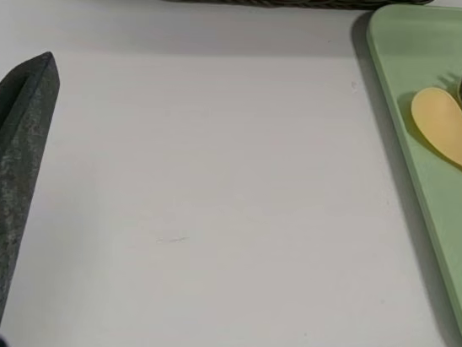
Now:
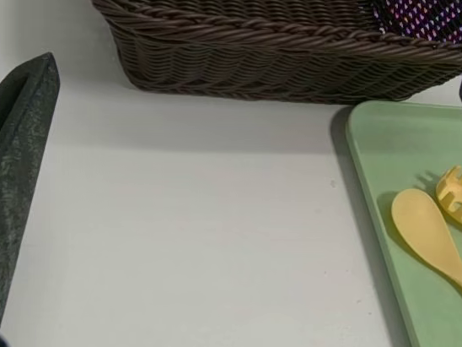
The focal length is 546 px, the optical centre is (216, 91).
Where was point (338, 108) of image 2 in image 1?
[359, 13]
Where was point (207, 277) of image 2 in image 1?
[230, 170]
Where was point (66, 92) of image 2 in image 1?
[88, 3]
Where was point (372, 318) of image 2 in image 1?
[390, 207]
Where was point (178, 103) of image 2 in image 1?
[198, 11]
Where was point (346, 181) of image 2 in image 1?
[367, 83]
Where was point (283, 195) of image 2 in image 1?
[304, 96]
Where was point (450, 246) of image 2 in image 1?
out of view
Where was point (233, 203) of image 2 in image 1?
[255, 104]
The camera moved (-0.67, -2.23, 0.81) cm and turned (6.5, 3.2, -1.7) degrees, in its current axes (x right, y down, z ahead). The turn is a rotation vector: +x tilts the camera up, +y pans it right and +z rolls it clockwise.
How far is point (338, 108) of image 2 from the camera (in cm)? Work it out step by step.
In image 1: (359, 13)
Lens distortion: small
Without the rotation = (359, 13) rotated by (-6.5, -3.2, 1.7) degrees = (327, 80)
Shift in y = 80 - 108 = -28 px
Pixels from centre = 80 - 91 = -11 px
Depth = (focal length * move down - pixels from centre * move ahead) / shift = (546 * (-2.23) - (-11) * 0.81) / (-28) = (-1217.58 - (-8.91)) / (-28) = -1208.67 / (-28) = 43.2 cm
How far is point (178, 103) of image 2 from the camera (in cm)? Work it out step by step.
In image 1: (198, 11)
Lens distortion: small
Without the rotation = (198, 11) rotated by (-6.5, -3.2, 1.7) degrees = (169, 72)
Shift in y = 72 - 103 = -31 px
Pixels from centre = 72 - 91 = -19 px
Depth = (focal length * move down - pixels from centre * move ahead) / shift = (546 * (-2.23) - (-19) * 0.81) / (-31) = (-1217.58 - (-15.39)) / (-31) = -1202.19 / (-31) = 38.8 cm
